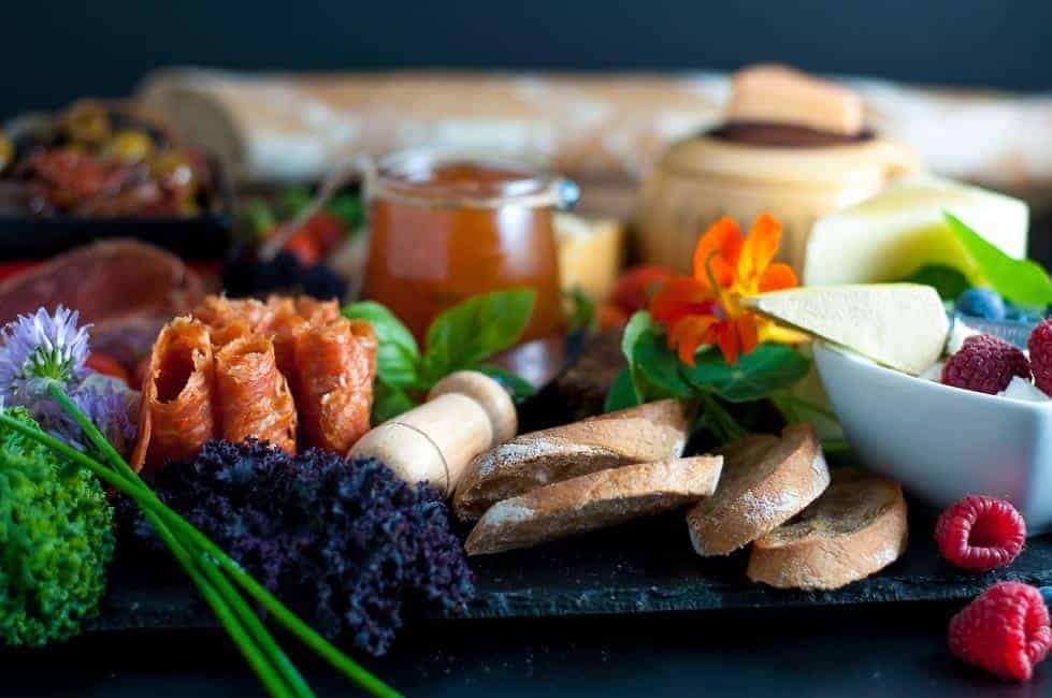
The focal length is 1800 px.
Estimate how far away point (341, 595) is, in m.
0.480
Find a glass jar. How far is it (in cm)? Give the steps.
Position in the image: (462, 234)
Edge pixels: (370, 226), (555, 245)
Apparent size = √((555 − 370)² + (245 − 226)²) = 186 px
Physical size ≈ 6.7 cm
Distance from the camera = focal length × physical size / apparent size = 1800 × 6.7 / 186 = 64.8 cm
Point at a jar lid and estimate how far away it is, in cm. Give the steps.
Position in the image: (787, 161)
Edge pixels: (660, 159), (920, 161)
Apparent size = √((920 − 660)² + (161 − 159)²) = 260 px
Physical size ≈ 10.2 cm
Distance from the camera = focal length × physical size / apparent size = 1800 × 10.2 / 260 = 70.6 cm
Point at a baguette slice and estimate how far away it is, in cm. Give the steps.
Position in the image: (593, 503)
Edge pixels: (464, 543), (722, 464)
Apparent size = √((722 − 464)² + (543 − 464)²) = 270 px
Physical size ≈ 7.6 cm
Distance from the camera = focal length × physical size / apparent size = 1800 × 7.6 / 270 = 50.7 cm
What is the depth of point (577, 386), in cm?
59.8
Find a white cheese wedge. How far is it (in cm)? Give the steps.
Position in the image: (909, 231)
Edge pixels: (806, 255), (1025, 205)
Apparent size = √((1025 − 806)² + (255 − 205)²) = 225 px
Physical size ≈ 7.9 cm
Distance from the camera = focal length × physical size / apparent size = 1800 × 7.9 / 225 = 63.2 cm
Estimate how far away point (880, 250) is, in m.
0.627
